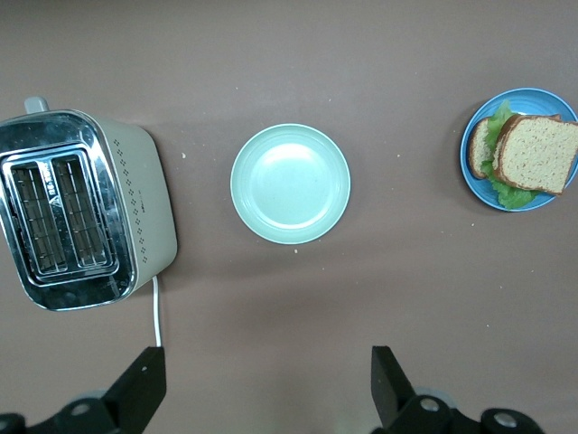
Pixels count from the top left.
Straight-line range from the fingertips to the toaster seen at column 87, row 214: 38.9 cm.
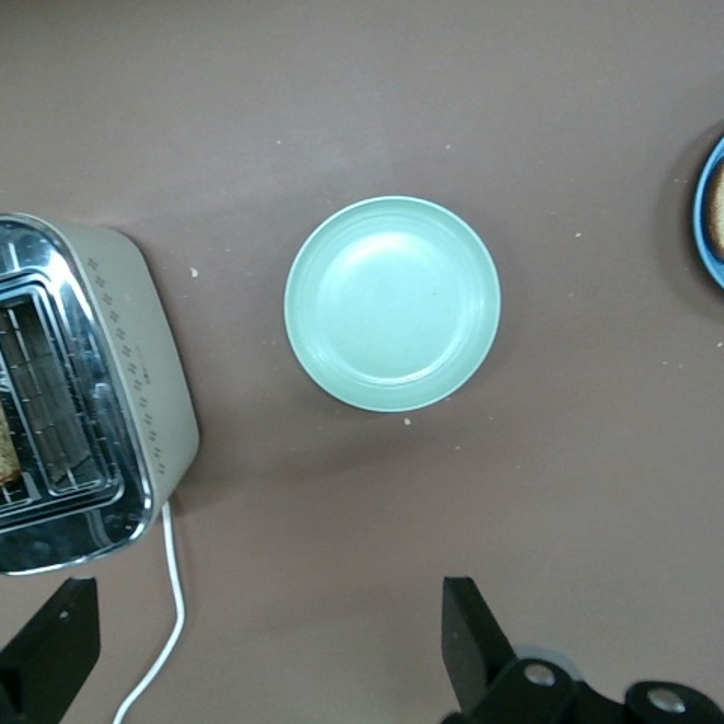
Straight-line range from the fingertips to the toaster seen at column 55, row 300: 29.2 cm.
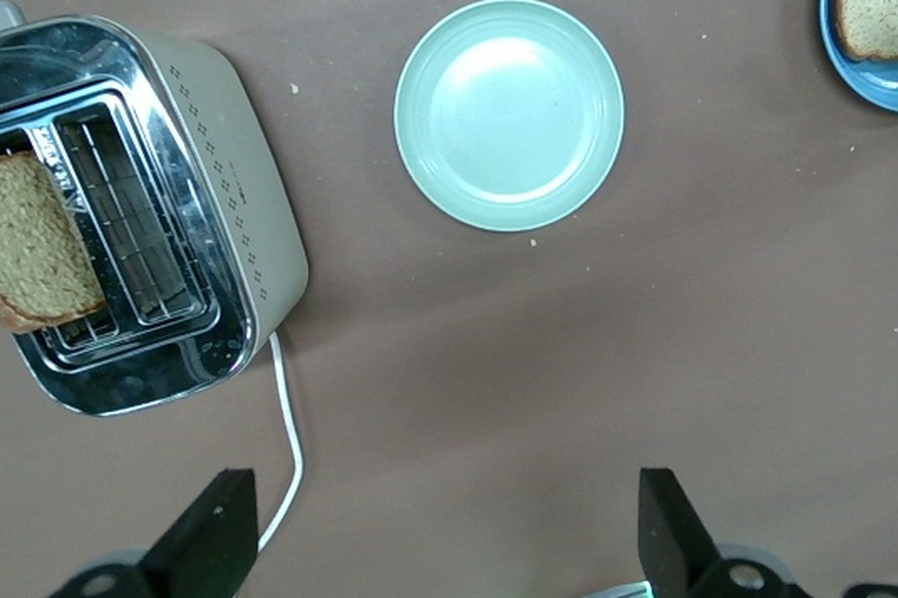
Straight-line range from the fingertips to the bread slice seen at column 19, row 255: 35.0 cm.
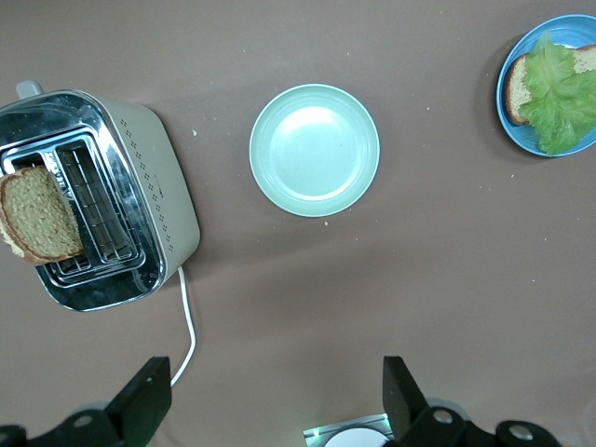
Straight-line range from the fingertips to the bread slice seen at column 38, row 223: 36.2 cm.
